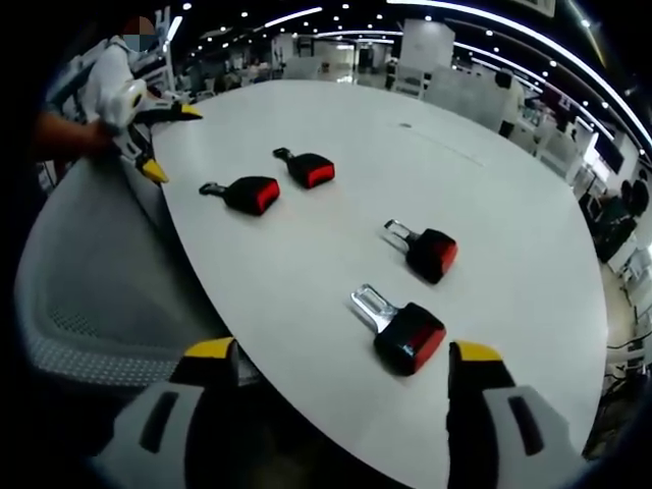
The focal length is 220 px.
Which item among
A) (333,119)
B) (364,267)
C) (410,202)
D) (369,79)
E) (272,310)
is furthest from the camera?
(369,79)

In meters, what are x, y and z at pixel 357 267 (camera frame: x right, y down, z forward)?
(0.024, 0.018, 0.220)

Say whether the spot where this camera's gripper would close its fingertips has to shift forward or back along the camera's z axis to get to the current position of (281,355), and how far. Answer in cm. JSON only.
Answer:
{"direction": "forward", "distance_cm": 3.7}

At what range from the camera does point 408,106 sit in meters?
0.713

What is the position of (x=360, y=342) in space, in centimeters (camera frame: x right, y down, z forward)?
(2.3, 8.0, 17.1)

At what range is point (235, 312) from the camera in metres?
0.185

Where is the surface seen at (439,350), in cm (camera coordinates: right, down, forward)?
(9.6, 9.2, 16.3)

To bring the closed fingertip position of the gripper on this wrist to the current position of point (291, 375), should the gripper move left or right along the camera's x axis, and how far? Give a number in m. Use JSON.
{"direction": "left", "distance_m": 0.038}

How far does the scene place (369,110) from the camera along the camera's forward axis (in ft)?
2.004

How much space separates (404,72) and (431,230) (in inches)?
141.19

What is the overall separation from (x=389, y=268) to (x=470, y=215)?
177mm

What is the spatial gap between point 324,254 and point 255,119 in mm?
577

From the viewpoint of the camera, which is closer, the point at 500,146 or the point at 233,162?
the point at 233,162

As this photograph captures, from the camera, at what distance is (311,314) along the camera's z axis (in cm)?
18.7

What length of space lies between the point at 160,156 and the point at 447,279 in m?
0.771

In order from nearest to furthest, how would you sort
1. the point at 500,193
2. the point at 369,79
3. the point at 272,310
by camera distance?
1. the point at 272,310
2. the point at 500,193
3. the point at 369,79

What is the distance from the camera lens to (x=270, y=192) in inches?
10.34

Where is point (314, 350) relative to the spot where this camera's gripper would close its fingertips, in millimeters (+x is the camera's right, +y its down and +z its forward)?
(-20, 23, 41)

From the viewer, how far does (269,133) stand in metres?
0.457

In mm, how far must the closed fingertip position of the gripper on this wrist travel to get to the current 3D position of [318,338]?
53

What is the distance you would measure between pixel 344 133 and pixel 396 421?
518 mm

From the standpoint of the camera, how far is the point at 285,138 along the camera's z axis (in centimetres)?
43.3

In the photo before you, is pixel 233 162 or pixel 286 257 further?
pixel 233 162

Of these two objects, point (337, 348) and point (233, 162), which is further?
point (233, 162)

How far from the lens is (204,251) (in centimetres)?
22.9

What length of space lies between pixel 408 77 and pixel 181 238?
143.16 inches

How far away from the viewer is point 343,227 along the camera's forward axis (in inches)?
10.02
